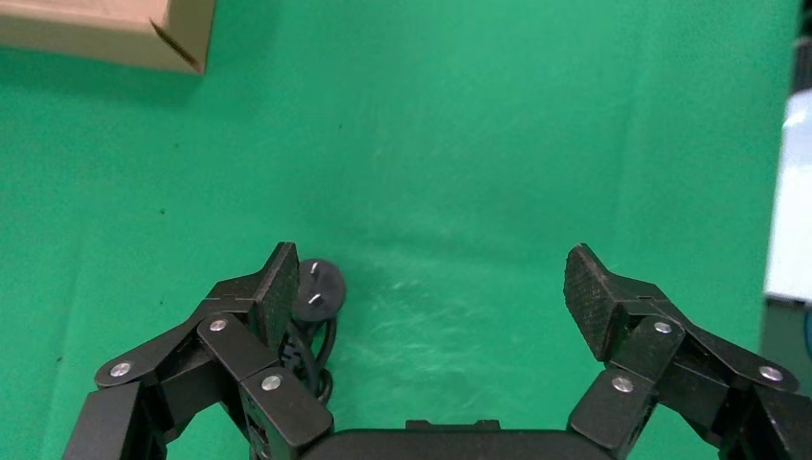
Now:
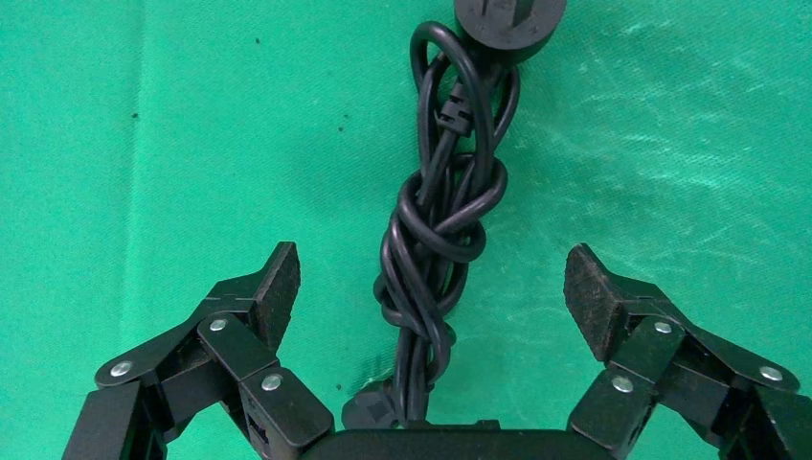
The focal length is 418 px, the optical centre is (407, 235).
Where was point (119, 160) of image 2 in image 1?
[38, 399]
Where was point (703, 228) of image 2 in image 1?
[479, 405]
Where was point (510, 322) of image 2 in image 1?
out of view
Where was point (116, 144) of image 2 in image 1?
[37, 386]
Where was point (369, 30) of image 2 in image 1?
hidden
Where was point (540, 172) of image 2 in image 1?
[368, 379]
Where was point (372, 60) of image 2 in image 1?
hidden
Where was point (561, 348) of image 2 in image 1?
out of view
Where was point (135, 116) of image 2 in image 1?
[58, 362]
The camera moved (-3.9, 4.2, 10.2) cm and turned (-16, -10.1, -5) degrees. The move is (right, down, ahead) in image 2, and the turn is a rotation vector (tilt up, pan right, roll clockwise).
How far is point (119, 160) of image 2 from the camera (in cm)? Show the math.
In image 1: (38, 399)
Lens distortion: small
With the camera's turn undone = (38, 399) rotated by (16, 10.1, 5) degrees = (161, 239)
Parallax in y = 239 - 160 = 79 px
Pixels from centre = 239 - 235 = 4 px
Depth = (focal length · move down - pixels from centre · move ahead) / parallax = (418 · 4.2 - 4 · 10.2) / 79 = (1755.6 - 40.8) / 79 = 1714.8 / 79 = 21.7 cm
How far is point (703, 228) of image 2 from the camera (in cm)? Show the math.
In image 1: (479, 405)
Lens distortion: small
With the camera's turn undone = (479, 405) rotated by (16, 10.1, 5) degrees = (540, 293)
Parallax in x = 540 - 703 = -163 px
Pixels from centre = 540 - 407 = 133 px
Depth = (focal length · move right - pixels from centre · move ahead) / parallax = (418 · (-3.9) - 133 · 10.2) / (-163) = (-1630.2 - 1356.6) / (-163) = -2986.8 / (-163) = 18.3 cm
